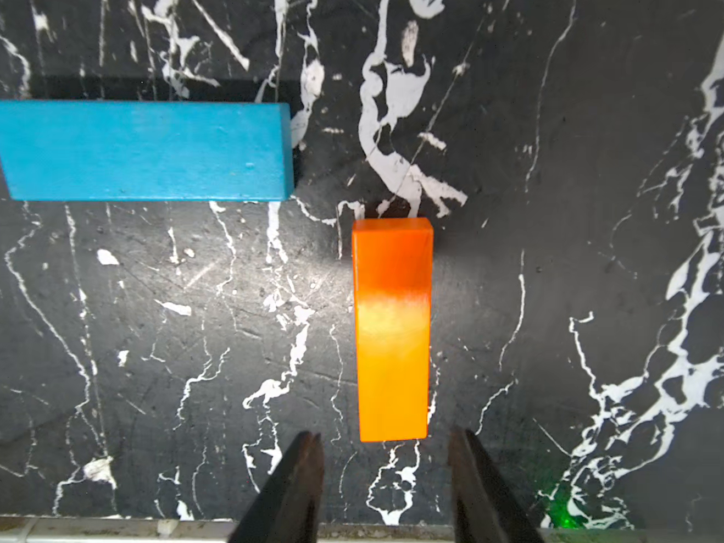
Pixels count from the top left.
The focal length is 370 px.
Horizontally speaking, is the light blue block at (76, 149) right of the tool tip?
No.
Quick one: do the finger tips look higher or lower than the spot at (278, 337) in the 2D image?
In the 2D image, the finger tips appear lower than the spot at (278, 337).
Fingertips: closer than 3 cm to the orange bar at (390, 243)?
No.
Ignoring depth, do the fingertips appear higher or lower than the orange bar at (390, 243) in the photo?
The fingertips are lower in the photo.
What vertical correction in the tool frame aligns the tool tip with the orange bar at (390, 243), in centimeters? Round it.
For the arm to point straight at the orange bar at (390, 243), its up/down shift in gripper coordinates is 3 cm up.
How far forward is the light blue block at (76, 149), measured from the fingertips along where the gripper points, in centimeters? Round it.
The axial distance from the jaws to the light blue block at (76, 149) is 5 cm.
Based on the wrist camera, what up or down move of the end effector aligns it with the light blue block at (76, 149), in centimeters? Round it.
On the wrist cam picture, the light blue block at (76, 149) is away from where the fingers aim, vertically, by 6 cm up.
